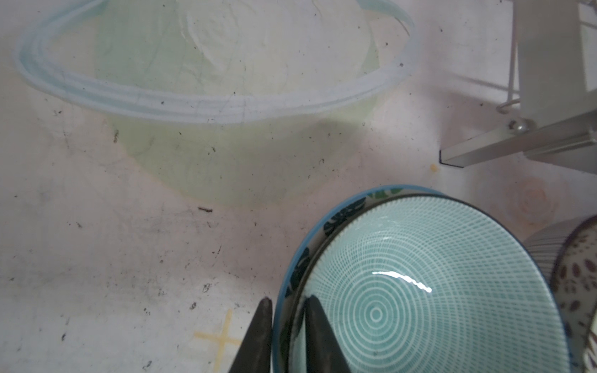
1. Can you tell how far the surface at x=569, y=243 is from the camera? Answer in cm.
12.3
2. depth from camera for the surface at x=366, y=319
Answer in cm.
13.2
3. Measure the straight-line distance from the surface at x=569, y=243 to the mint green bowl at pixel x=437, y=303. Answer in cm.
6.8
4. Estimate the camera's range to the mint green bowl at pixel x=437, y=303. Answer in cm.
12.6
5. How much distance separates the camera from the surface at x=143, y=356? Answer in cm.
13.4
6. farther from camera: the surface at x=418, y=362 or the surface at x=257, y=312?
surface at x=418, y=362
